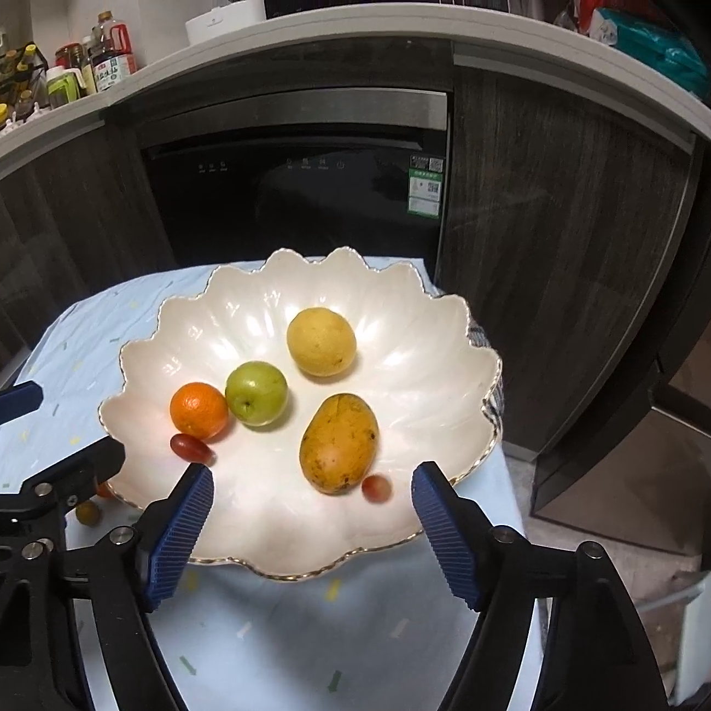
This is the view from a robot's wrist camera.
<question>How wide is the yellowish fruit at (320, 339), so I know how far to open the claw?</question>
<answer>around 5.4 cm</answer>
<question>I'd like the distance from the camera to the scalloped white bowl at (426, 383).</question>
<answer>around 25.3 cm</answer>
